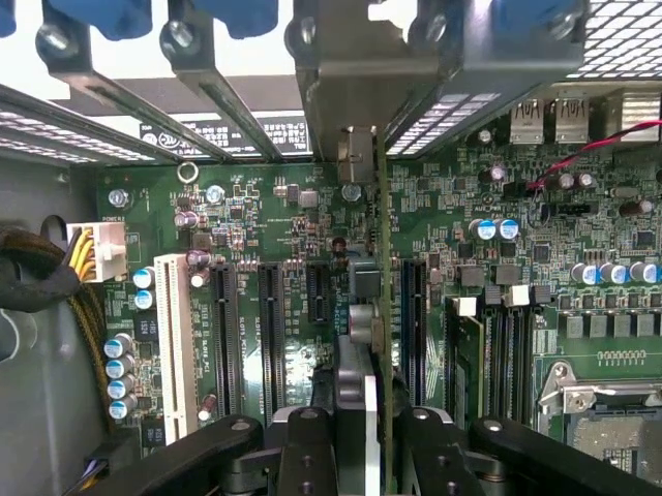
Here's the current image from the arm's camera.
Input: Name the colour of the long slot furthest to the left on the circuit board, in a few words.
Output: Off-white
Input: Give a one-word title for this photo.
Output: Motherboard
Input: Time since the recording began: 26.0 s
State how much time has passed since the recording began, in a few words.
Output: 26.0 s
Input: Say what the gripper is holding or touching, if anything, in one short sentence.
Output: The gripper appears to be holding an upright expansion card by its edge.
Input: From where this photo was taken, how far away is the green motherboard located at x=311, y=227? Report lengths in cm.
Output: 17.6
